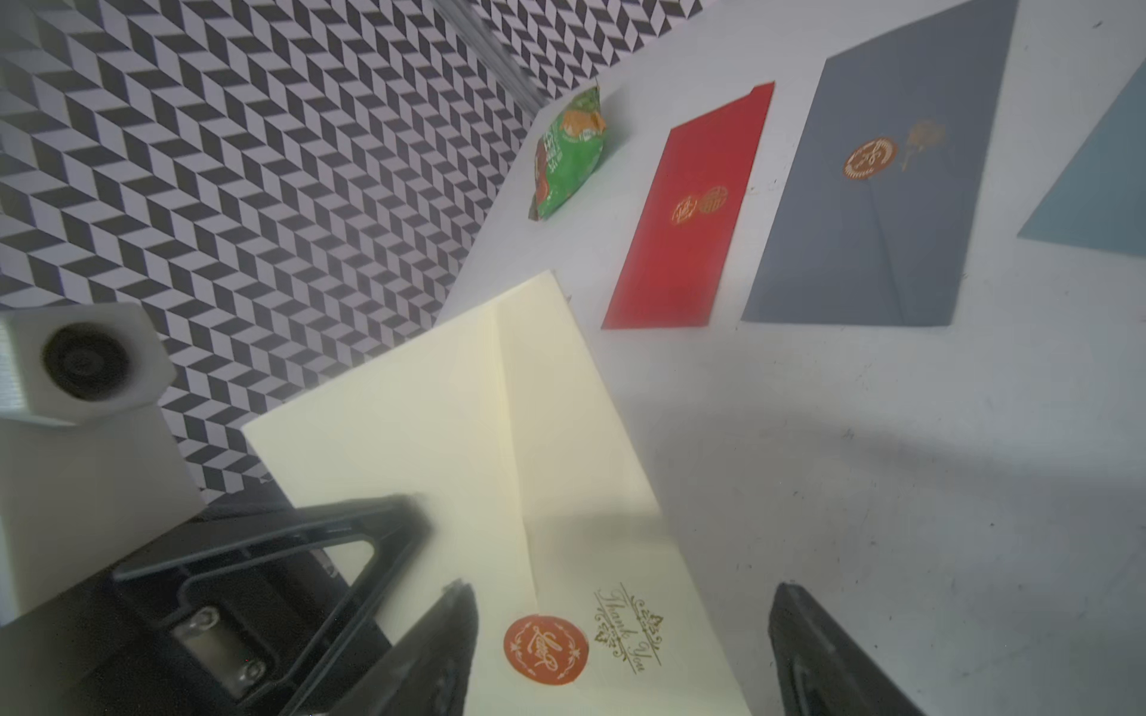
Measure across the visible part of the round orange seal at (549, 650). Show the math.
True size ≈ 2.8 cm
Edges: (504, 645), (587, 655)
Apparent size = sqrt((587 - 504)^2 + (655 - 645)^2) = 84 px
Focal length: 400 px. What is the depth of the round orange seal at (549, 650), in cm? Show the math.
Distance = focal length * true size / apparent size = 400 * 2.8 / 84 = 13.3 cm
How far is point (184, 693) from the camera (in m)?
0.119
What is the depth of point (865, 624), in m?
0.166
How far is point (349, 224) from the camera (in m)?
0.573
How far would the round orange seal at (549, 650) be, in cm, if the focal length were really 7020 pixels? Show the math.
Distance = focal length * true size / apparent size = 7020 * 2.8 / 84 = 234.0 cm
